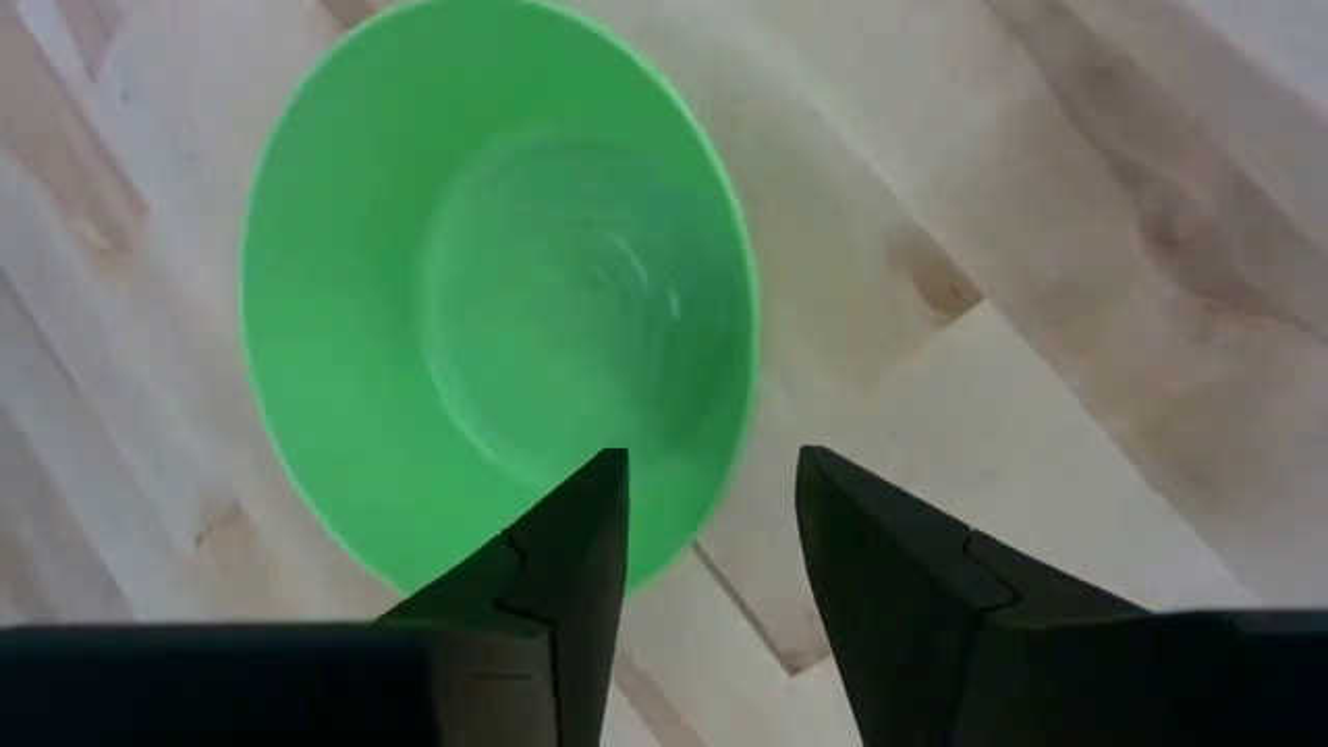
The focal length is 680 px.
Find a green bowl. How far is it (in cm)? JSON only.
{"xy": [501, 308], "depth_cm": 17.7}
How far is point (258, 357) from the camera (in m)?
0.149
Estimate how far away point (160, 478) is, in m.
0.248
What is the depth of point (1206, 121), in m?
0.116
